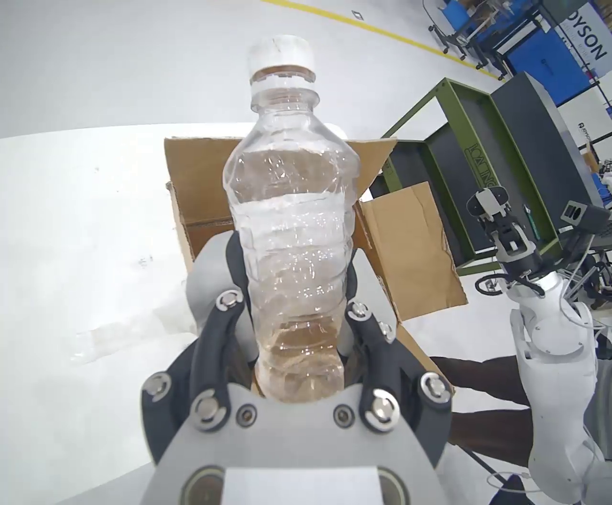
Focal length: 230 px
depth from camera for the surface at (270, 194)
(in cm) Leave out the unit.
10.0
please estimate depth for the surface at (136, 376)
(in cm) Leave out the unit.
35.2
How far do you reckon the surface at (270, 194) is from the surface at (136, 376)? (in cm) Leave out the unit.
41.6
